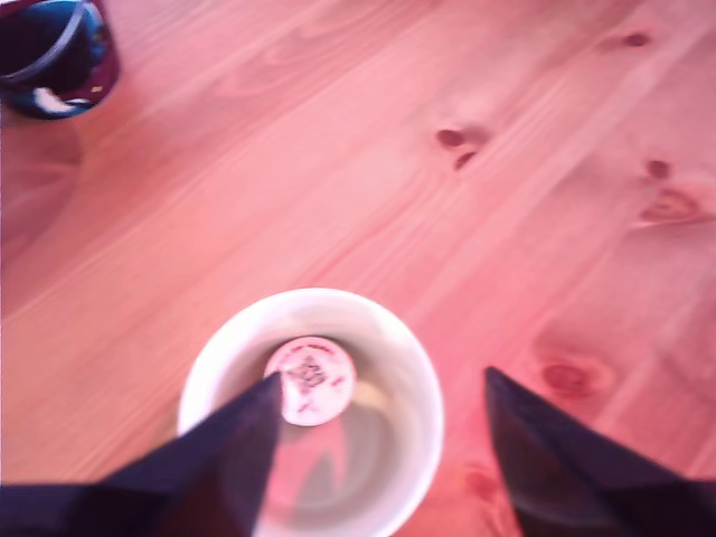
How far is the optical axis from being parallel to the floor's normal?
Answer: 23 deg.
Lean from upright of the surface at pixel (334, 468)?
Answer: 88 deg.
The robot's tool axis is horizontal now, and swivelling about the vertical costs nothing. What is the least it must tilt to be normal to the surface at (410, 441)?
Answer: 17 deg.
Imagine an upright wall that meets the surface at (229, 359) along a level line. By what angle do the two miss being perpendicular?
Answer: 73 deg.
